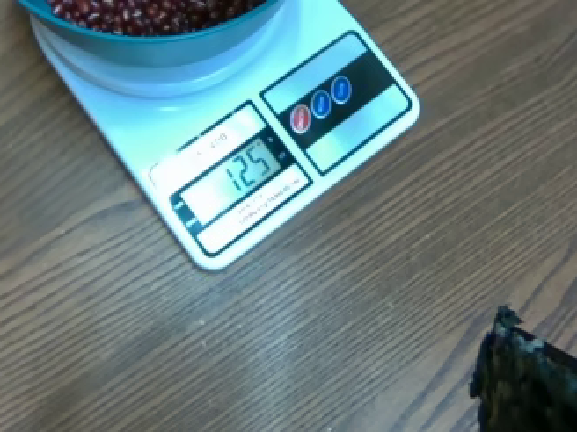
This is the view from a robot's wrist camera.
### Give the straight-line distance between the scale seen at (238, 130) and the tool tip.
My estimate: 0.213 m.

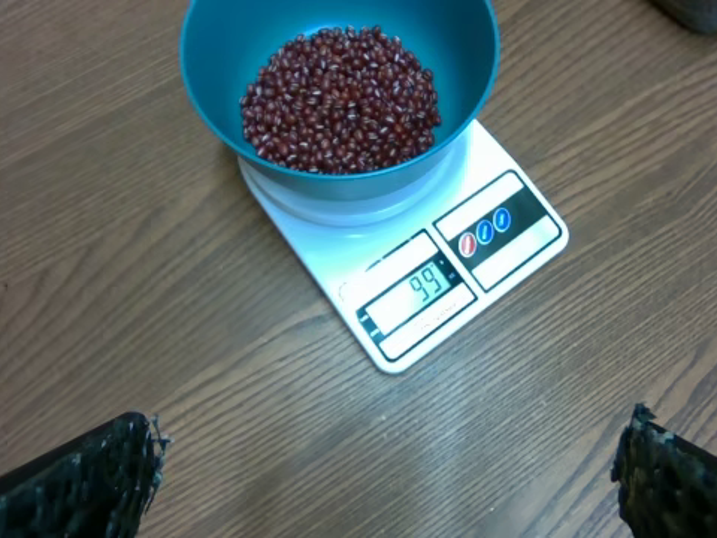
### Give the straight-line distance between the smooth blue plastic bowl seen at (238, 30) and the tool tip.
My estimate: 0.279 m.

